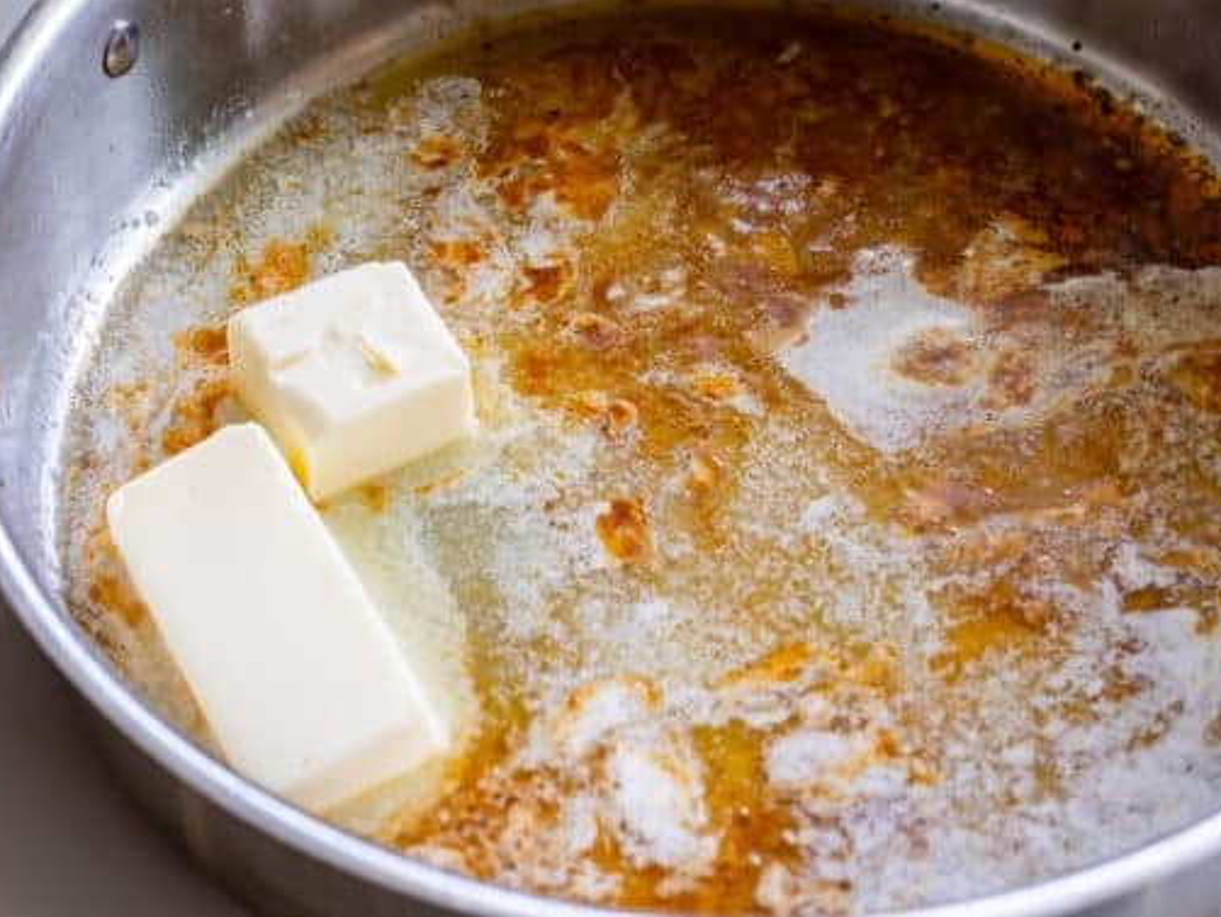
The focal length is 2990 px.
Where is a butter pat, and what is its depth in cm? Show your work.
Location: (271, 623)
Endpoints: (169, 463), (373, 784)
Size in the image = sqrt((373 - 169)^2 + (784 - 463)^2) = 380 px
Real size: about 7.4 cm
Depth = focal length * real size / size in the image = 2990 * 7.4 / 380 = 58.2 cm
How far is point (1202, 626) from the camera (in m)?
0.622
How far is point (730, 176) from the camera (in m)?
0.713
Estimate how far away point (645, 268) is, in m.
0.687
